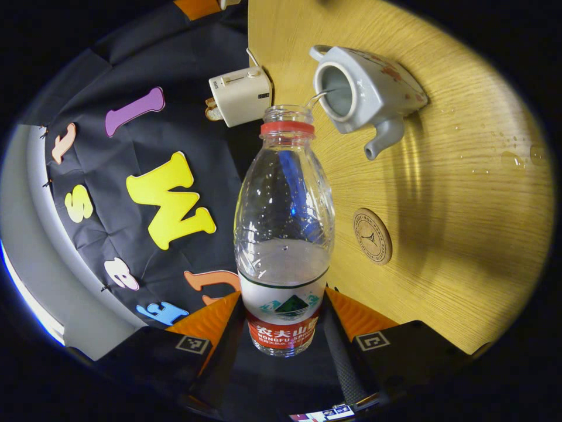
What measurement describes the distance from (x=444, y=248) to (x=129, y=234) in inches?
38.59

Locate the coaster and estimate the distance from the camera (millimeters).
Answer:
[372,235], 296 millimeters

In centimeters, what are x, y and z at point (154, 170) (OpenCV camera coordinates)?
(-46.8, -17.1, 56.6)

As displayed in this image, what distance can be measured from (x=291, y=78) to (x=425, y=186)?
1.121ft

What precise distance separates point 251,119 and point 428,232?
538 millimetres

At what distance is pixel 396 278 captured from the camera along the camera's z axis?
0.251m

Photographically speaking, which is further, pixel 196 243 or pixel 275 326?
pixel 196 243

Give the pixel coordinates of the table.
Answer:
[467,223]

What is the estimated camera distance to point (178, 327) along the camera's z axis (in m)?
0.074

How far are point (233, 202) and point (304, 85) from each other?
46.6 cm

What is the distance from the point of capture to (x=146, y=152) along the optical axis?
0.548 metres

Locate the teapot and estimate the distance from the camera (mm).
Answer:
[364, 94], 99 mm

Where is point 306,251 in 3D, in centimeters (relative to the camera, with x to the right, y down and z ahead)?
(1.3, 2.4, 9.4)

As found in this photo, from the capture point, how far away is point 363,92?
0.099 meters

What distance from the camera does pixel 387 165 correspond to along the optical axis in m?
0.195

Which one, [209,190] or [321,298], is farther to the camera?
[209,190]

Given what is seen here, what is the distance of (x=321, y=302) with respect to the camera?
11.6 centimetres

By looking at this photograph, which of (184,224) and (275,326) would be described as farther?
(184,224)

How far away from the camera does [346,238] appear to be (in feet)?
1.401

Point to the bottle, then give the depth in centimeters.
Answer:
(285,234), 9.2 centimeters

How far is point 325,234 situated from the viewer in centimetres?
9.9
